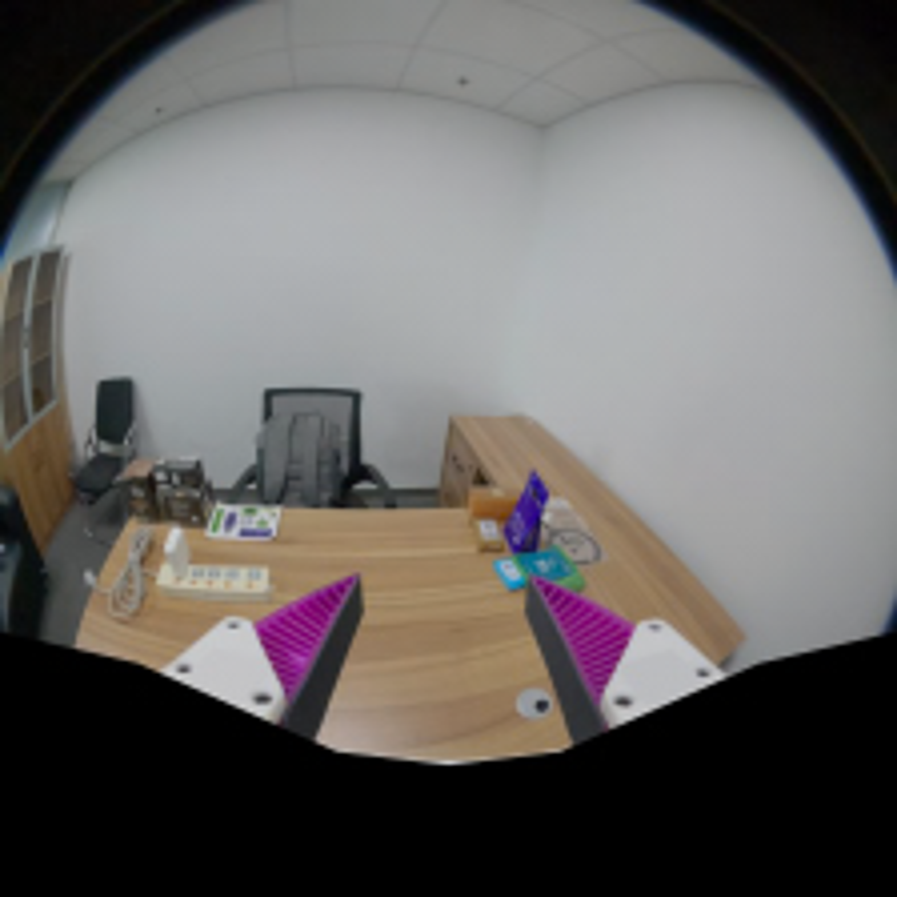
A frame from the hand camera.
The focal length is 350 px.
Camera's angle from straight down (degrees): 65°
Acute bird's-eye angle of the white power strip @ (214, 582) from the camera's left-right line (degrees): 18°
